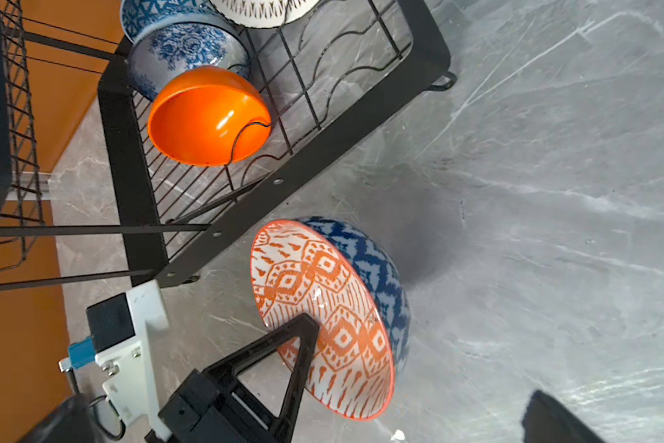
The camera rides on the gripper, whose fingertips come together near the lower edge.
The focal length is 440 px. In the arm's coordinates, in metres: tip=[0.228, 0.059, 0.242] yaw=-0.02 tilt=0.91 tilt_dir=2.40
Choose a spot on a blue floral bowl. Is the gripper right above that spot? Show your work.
Blue floral bowl: pixel (188, 52)
Where the gripper would land: (568, 281)
Error right in the image ≈ -0.295 m
Error up in the image ≈ 0.181 m
Image right, in the arm's axes = (cos(yaw), sin(yaw)) = (cos(-0.02), sin(-0.02)) = (1.000, -0.020)
Image up, in the arm's axes = (-sin(yaw), cos(yaw)) = (0.020, 1.000)
Move = error right × image right + error up × image up = -0.295 × (1.000, -0.020) + 0.181 × (0.020, 1.000) = (-0.291, 0.187) m
New position = tip + move = (0.228, 0.059) + (-0.291, 0.187) = (-0.063, 0.246) m
Length of the move = √((-0.291)² + 0.187²) = 0.346 m
Lined up (within 0.02 m)? 0.346 ≥ 0.02, so no
